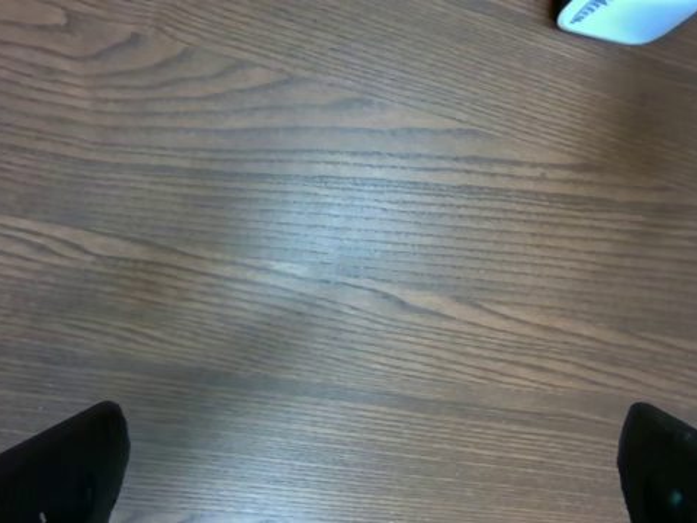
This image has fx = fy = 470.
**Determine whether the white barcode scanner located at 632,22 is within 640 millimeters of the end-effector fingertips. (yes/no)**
yes

